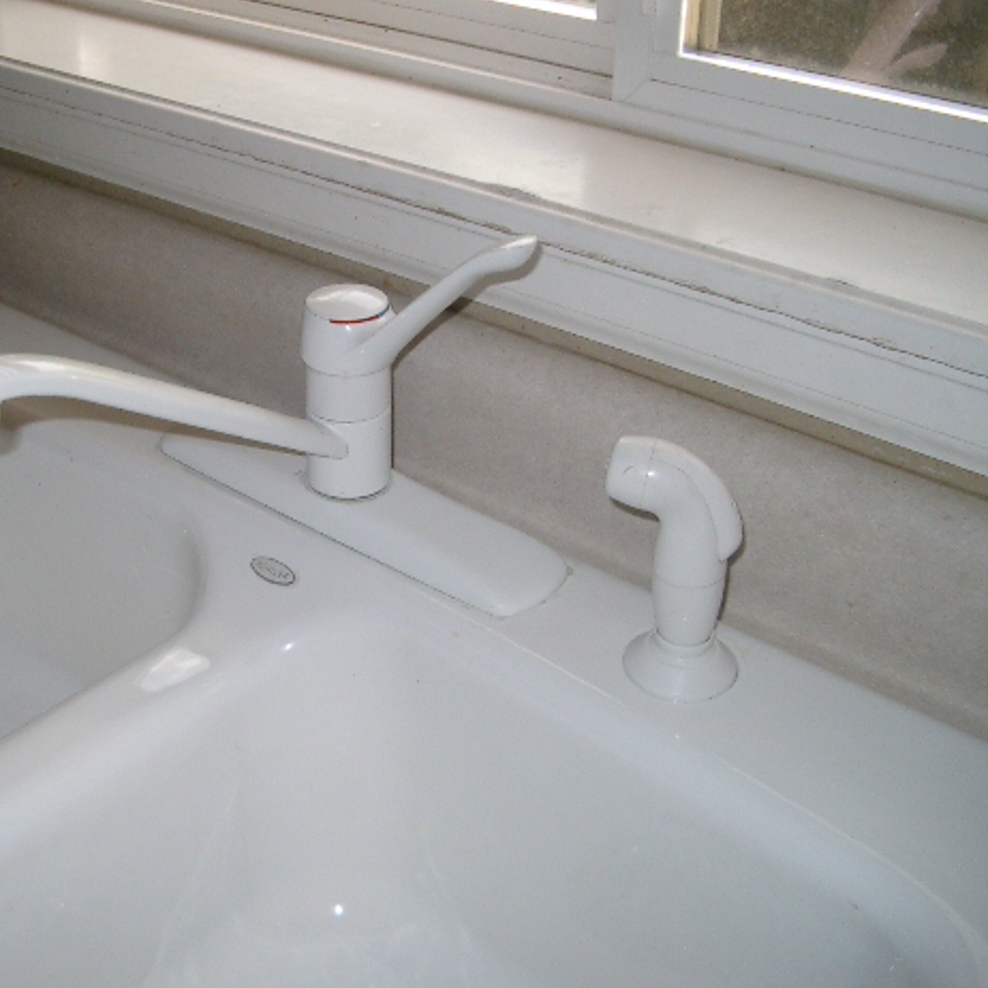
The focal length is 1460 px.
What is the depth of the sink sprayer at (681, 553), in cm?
60.8
